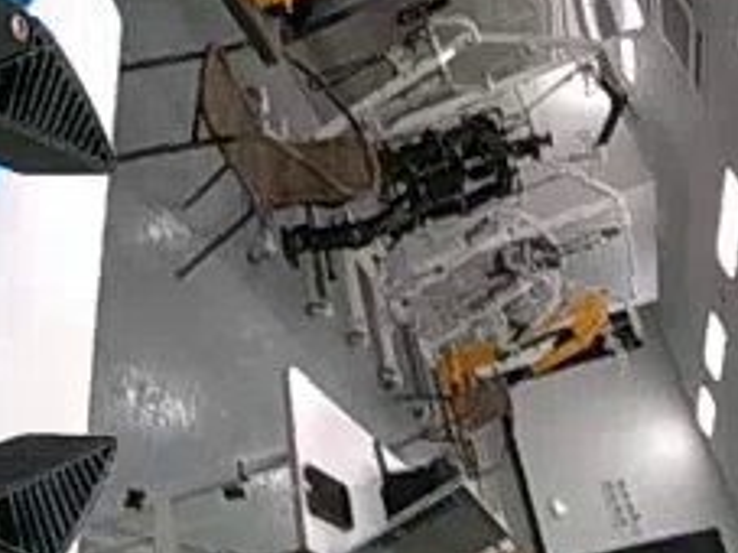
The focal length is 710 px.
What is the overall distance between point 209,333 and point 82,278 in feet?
6.683

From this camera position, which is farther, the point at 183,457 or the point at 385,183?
the point at 385,183

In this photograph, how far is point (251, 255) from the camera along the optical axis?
3.158 metres

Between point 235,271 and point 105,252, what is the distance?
2.990 feet

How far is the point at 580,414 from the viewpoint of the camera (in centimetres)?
780.8

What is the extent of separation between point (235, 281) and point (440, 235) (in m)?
2.550

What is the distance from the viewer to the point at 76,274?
58.8cm

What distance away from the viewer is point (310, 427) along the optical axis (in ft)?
3.818

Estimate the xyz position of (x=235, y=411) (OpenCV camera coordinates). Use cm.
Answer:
(-49.8, 50.3, 259.8)

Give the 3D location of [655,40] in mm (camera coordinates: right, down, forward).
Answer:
(2187, -1807, 5518)

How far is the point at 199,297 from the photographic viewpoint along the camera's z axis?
2.627m

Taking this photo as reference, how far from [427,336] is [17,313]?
513.4 centimetres

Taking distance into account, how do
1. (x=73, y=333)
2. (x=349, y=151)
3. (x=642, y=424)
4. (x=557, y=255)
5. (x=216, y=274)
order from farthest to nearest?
(x=642, y=424) > (x=557, y=255) > (x=216, y=274) > (x=349, y=151) > (x=73, y=333)

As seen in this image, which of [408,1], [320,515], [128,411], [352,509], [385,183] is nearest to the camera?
[320,515]

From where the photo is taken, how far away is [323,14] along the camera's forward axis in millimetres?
5205

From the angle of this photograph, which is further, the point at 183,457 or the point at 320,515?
the point at 183,457

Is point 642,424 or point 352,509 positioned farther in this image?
point 642,424

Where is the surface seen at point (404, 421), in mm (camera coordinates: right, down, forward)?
(235, 979, 4747)

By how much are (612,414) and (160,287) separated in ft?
21.176

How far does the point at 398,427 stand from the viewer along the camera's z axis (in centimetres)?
456.7

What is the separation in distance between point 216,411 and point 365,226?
1.286 m

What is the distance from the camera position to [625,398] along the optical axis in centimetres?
770.2

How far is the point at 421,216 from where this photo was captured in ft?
11.266
